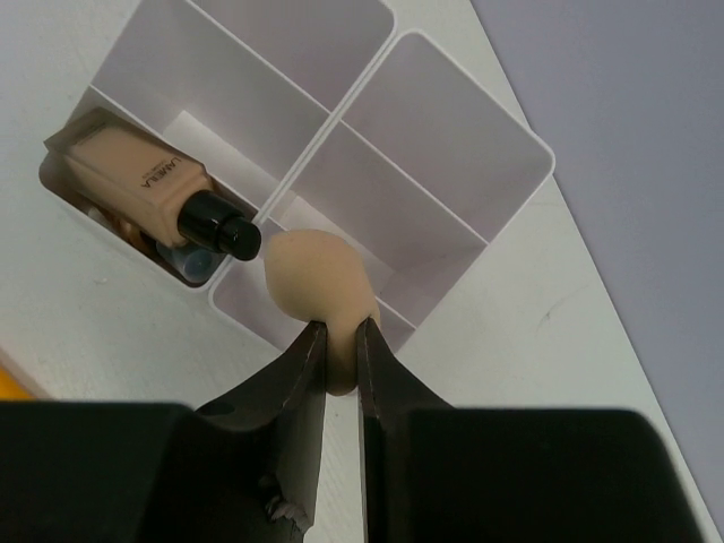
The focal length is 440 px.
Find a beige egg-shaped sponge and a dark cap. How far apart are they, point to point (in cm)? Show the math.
Beige egg-shaped sponge: at (318, 282), depth ≈ 13.6 cm
Dark cap: at (209, 221), depth ≈ 18.7 cm
Difference in the image plane ≈ 5.7 cm
Depth difference = 18.7 − 13.6 = 5.1 cm
Distance = √(difference in the image plane² + depth difference²) = √(5.7² + 5.1²) = 7.6 cm
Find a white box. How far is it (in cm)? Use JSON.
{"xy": [333, 121], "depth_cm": 19.7}
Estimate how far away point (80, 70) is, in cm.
27.7
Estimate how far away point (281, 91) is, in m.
0.205
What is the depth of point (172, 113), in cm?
28.2
